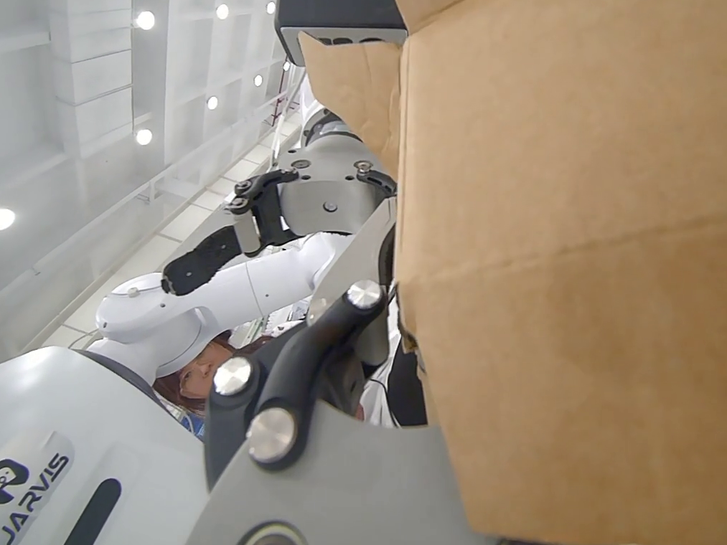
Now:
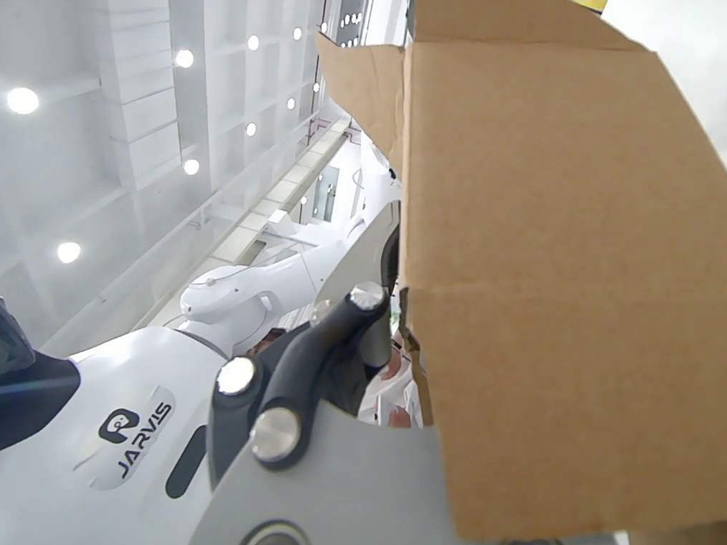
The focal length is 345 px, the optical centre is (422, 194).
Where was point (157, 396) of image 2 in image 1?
[52, 445]
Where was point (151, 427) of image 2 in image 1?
[43, 485]
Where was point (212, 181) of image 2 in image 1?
[165, 153]
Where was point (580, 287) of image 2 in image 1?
moved
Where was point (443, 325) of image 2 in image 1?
moved
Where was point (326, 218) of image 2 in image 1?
hidden
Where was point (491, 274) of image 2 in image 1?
moved
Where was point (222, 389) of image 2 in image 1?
on the gripper
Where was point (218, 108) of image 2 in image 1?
[178, 77]
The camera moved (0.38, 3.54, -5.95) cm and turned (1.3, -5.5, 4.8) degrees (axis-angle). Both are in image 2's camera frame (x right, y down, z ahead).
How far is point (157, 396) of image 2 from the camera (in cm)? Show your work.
In image 1: (52, 445)
Lens distortion: too large to triangulate
Depth by eye ≈ 33.8 cm
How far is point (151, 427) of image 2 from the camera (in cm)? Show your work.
In image 1: (43, 485)
Lens distortion: too large to triangulate
Depth by eye ≈ 31.3 cm
